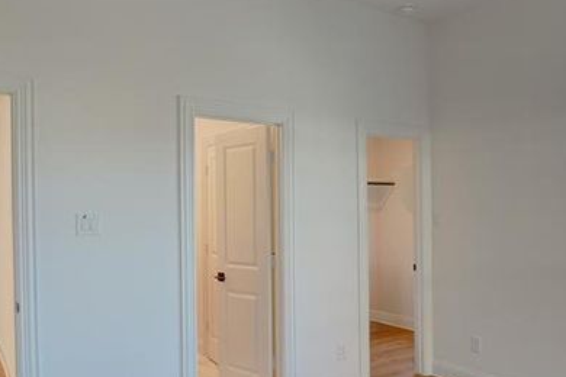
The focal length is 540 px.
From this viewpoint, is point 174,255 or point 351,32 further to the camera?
point 351,32

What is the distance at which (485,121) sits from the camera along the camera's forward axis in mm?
4146

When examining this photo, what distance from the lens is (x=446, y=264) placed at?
4474mm

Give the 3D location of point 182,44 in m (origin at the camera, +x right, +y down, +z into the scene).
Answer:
(-0.60, -0.90, 3.62)

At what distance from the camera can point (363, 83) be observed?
14.3ft

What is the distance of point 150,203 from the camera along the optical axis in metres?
3.48

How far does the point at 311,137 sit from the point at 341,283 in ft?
3.78

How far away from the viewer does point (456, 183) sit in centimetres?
439

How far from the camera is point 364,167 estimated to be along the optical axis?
4.30m

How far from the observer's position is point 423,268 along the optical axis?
180 inches

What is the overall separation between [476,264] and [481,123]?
114 cm

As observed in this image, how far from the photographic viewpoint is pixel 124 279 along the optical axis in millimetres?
3381

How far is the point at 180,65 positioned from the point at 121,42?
0.36 metres

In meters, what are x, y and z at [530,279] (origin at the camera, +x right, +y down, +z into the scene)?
(1.83, 0.67, 3.72)

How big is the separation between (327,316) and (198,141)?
220cm

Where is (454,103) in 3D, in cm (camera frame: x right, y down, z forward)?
(148, -71, 445)

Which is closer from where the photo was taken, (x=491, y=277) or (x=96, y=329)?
(x=96, y=329)

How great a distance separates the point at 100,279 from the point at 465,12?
3.38 metres

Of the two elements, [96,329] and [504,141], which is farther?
[504,141]

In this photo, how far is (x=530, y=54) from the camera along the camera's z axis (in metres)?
3.80

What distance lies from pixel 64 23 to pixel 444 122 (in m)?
2.89
